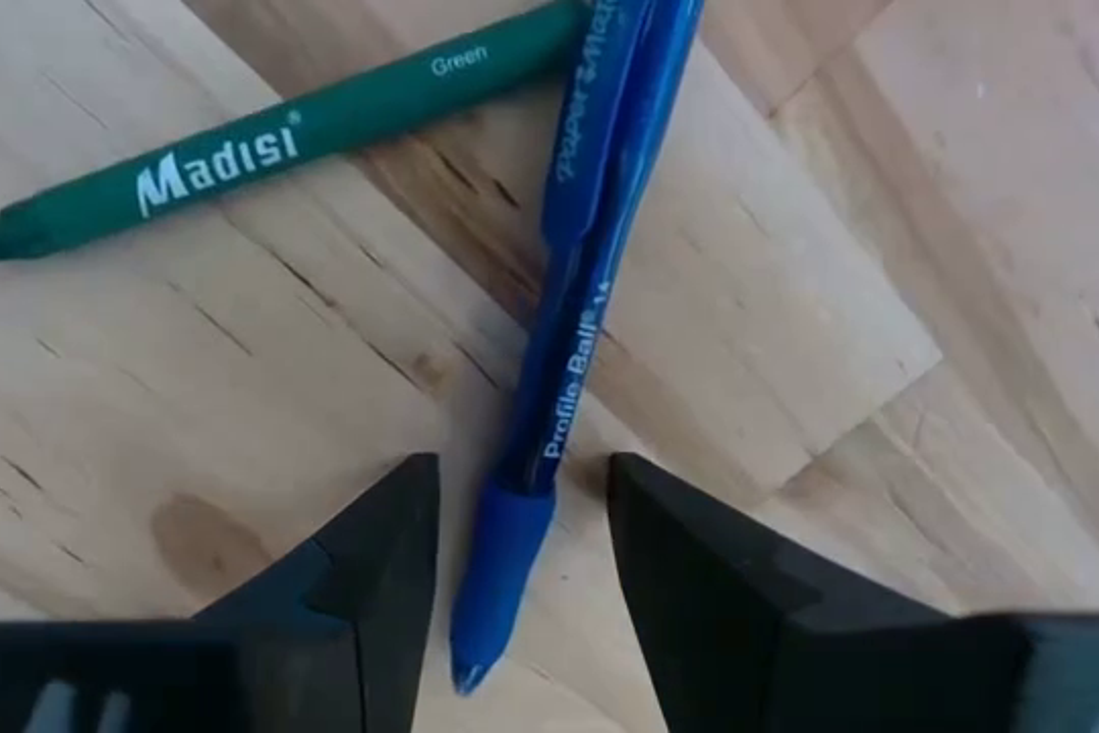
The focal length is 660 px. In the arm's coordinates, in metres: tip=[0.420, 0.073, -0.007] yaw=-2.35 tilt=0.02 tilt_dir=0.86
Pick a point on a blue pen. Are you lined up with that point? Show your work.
Blue pen: pixel (570, 349)
Going straight down, the gripper lands at: (532, 481)
Offset right in the picture: about 0.004 m
Offset up in the picture: about 0.025 m
Picture right, in the arm's axes = (cos(yaw), sin(yaw)) = (cos(-2.35), sin(-2.35)) = (-0.703, -0.711)
Picture up, in the arm's axes = (-sin(yaw), cos(yaw)) = (0.711, -0.703)
Move = offset right * picture right + offset up * picture up = 0.004 * (-0.703, -0.711) + 0.025 * (0.711, -0.703) = (0.015, -0.020) m
Goal = tip + move = (0.420, 0.073) + (0.015, -0.020) = (0.435, 0.053) m
Length of the move = sqrt(0.015^2 + (-0.020)^2) = 0.025 m
Lined up (within 0.02 m)? 0.025 >= 0.02, so no
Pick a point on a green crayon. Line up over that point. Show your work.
Green crayon: pixel (263, 151)
Going straight down, the gripper lands at: (532, 481)
Offset right in the picture: about -0.037 m
Offset up in the picture: about 0.052 m
Picture right, in the arm's axes = (cos(yaw), sin(yaw)) = (cos(-2.35), sin(-2.35)) = (-0.703, -0.711)
Picture up, in the arm's axes = (-sin(yaw), cos(yaw)) = (0.711, -0.703)
Move = offset right * picture right + offset up * picture up = -0.037 * (-0.703, -0.711) + 0.052 * (0.711, -0.703) = (0.063, -0.010) m
Goal = tip + move = (0.420, 0.073) + (0.063, -0.010) = (0.483, 0.063) m
Length of the move = sqrt(0.063^2 + (-0.010)^2) = 0.064 m
Lined up before the move (within 0.02 m)? 0.064 >= 0.02, so no
